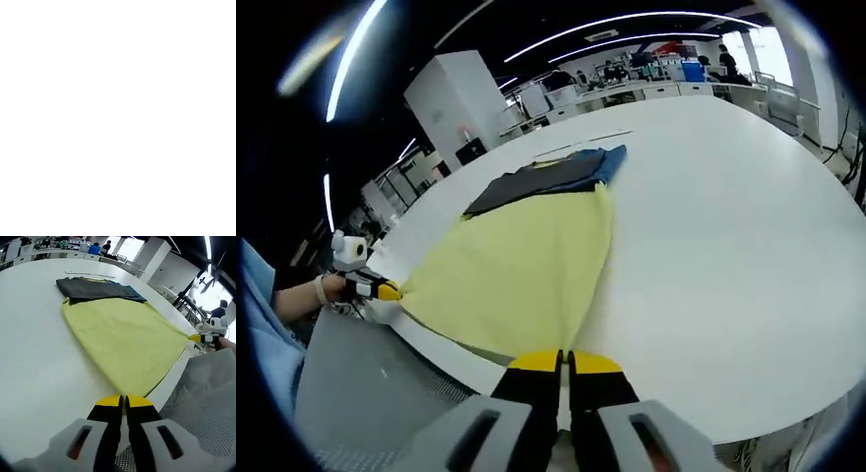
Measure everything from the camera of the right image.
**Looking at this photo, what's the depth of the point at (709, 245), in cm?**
15.4

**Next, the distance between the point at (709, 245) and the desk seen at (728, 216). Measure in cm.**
5.1

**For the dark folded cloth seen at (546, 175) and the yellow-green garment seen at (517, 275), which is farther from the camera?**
dark folded cloth

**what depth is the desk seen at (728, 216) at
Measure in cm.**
16.2

